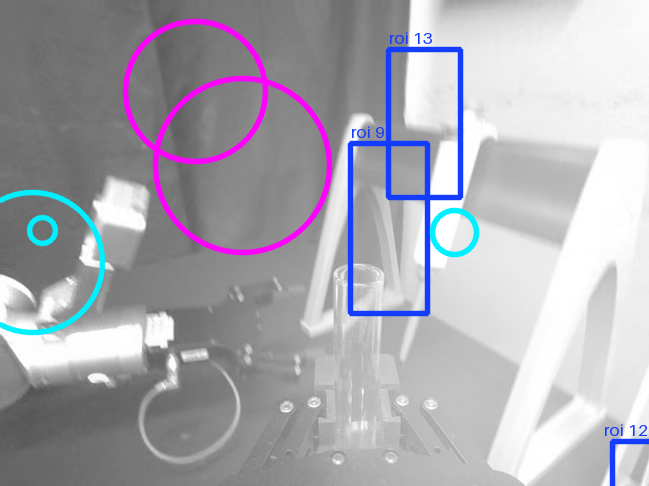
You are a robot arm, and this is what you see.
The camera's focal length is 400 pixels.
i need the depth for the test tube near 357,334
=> Roughly 135 millimeters.
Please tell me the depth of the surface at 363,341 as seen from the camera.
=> Roughly 136 millimeters.
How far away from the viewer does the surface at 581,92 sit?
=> Roughly 598 millimeters.
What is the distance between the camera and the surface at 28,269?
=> Roughly 625 millimeters.
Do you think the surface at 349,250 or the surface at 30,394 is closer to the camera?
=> The surface at 30,394.
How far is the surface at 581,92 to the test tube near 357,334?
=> Roughly 652 millimeters.
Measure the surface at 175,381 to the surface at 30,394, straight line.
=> Roughly 236 millimeters.
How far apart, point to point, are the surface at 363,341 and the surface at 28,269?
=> Roughly 685 millimeters.
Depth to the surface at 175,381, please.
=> Roughly 314 millimeters.
